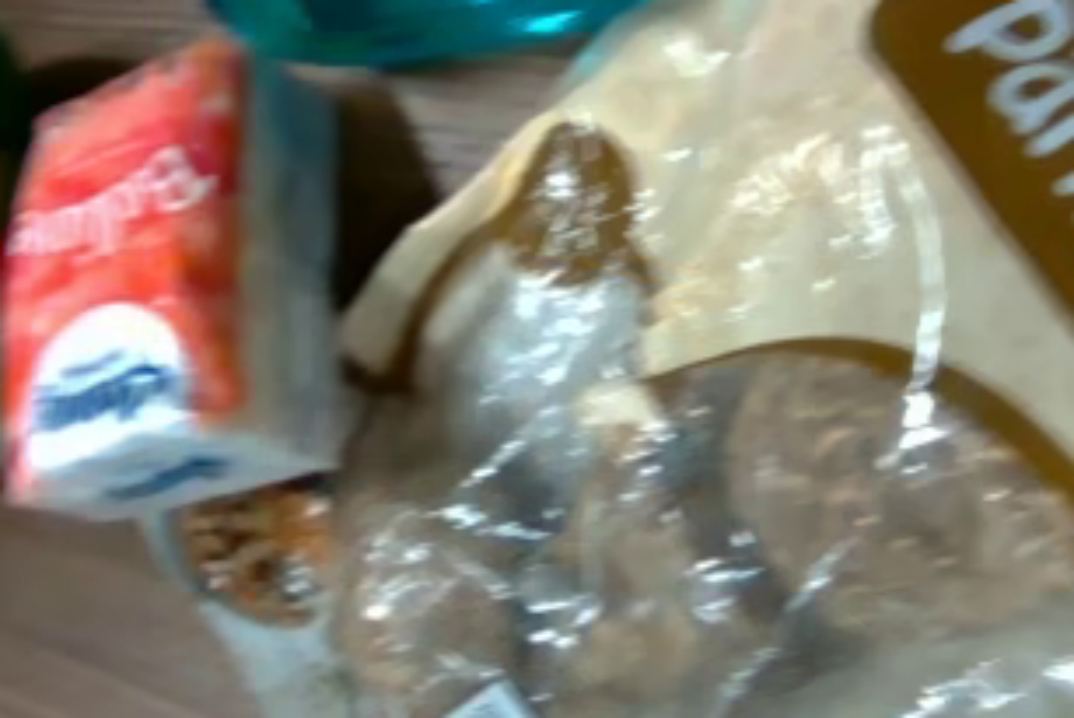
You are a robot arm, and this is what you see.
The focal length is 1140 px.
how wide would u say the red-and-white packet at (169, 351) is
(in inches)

Approx. 2.1 inches.

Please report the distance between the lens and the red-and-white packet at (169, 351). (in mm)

Approx. 170 millimeters.

